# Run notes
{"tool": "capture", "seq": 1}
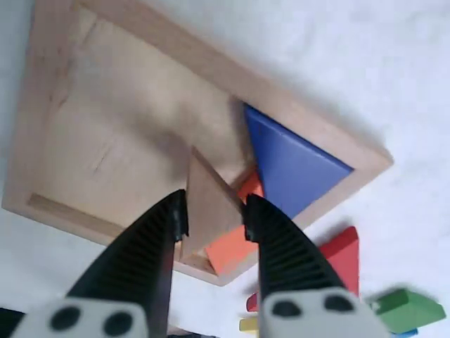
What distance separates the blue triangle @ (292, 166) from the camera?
120 mm
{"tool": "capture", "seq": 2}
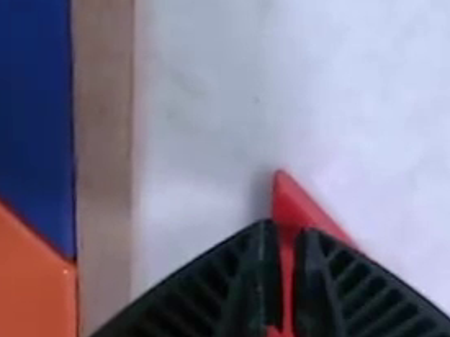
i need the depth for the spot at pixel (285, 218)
133 mm
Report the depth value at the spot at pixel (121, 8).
119 mm
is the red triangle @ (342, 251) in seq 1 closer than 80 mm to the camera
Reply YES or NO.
NO
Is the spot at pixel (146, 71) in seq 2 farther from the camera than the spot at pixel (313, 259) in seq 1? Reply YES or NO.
YES
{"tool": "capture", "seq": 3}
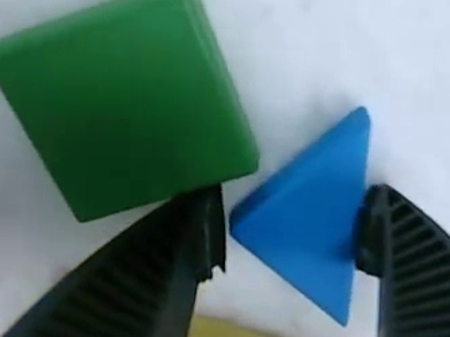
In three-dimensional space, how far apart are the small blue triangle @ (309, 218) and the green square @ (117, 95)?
43 mm
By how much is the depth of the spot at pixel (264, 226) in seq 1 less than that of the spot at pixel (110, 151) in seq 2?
22 mm
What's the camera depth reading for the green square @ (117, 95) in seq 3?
100 mm
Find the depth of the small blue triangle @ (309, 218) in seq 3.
116 mm
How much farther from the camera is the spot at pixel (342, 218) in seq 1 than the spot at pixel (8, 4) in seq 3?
42 mm
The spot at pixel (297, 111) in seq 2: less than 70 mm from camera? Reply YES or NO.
NO
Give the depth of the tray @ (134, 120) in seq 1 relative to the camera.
123 mm
